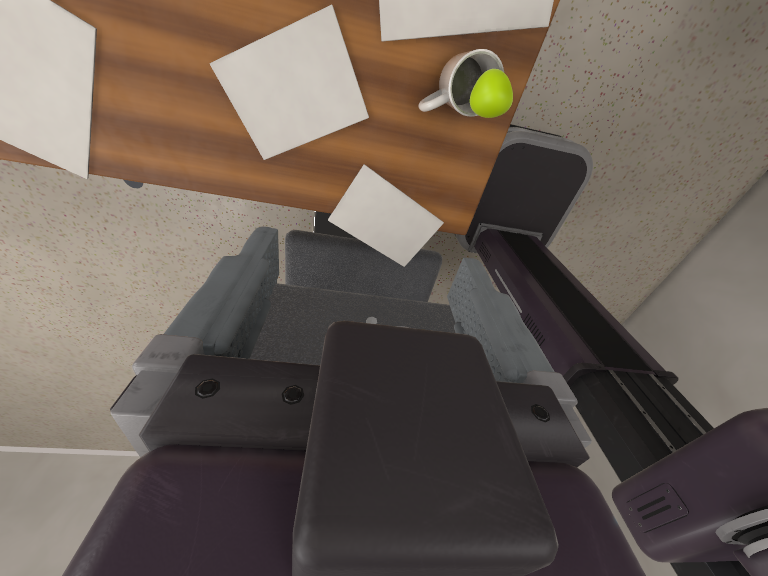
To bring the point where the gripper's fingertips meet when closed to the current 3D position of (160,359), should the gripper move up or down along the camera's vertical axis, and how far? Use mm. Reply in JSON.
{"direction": "down", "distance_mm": 30}

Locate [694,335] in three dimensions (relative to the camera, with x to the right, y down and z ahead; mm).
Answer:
(1551, 237, 1464)

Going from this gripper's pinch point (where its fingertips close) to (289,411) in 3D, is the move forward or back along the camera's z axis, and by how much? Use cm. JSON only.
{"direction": "back", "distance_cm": 9.6}

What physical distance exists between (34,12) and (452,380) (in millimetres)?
638

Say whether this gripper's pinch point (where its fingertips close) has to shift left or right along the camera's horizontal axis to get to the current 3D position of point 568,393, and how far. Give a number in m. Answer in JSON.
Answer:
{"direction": "right", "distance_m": 0.065}

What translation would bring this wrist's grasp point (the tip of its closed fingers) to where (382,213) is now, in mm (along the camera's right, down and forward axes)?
(4, -123, 374)

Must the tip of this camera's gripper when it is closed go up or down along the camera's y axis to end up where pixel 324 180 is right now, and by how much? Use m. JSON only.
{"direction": "up", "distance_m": 0.170}

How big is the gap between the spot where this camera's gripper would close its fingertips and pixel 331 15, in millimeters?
397

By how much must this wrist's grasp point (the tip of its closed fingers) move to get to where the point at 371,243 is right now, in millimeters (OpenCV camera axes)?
(-17, -74, 411)

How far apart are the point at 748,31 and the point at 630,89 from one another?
36.3 centimetres

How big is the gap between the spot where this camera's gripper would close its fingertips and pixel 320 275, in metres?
0.806

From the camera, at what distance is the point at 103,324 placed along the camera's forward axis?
165.9 cm

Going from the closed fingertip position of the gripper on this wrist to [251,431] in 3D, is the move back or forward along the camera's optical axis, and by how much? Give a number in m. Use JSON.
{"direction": "back", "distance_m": 0.100}

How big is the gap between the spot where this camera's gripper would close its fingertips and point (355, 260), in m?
0.760

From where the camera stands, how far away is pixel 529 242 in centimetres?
106.8

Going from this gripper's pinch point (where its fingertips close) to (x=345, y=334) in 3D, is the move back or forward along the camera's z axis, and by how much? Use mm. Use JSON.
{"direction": "back", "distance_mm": 105}

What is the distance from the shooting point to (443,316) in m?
0.682

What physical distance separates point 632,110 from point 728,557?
1.372m

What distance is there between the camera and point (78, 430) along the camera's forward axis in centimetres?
232.1

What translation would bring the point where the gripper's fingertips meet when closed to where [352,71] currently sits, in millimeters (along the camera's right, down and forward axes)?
(-36, -287, 247)
